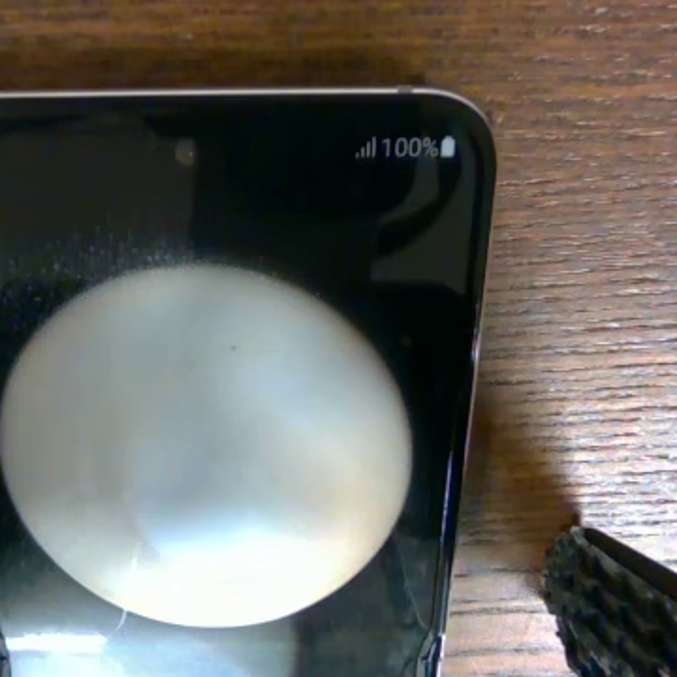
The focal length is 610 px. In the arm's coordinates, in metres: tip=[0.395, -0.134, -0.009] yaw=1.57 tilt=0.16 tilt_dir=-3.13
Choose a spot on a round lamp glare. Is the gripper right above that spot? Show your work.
Round lamp glare: pixel (204, 442)
Going straight down, the gripper lands at: (275, 556)
Offset right in the image ≈ -0.009 m
Offset up in the image ≈ 0.025 m
Image right, in the arm's axes = (cos(yaw), sin(yaw)) = (cos(1.57), sin(1.57)) = (0.001, 1.000)
Image up, in the arm's axes = (-sin(yaw), cos(yaw)) = (-1.000, 0.001)
Move = offset right × image right + offset up × image up = -0.009 × (0.001, 1.000) + 0.025 × (-1.000, 0.001) = (-0.025, -0.009) m
Target = tip + move = (0.395, -0.134) + (-0.025, -0.009) = (0.370, -0.143) m
Distance to move = √((-0.025)² + (-0.009)²) = 0.027 m
Lined up (within 0.02 m)? 0.027 ≥ 0.02, so no
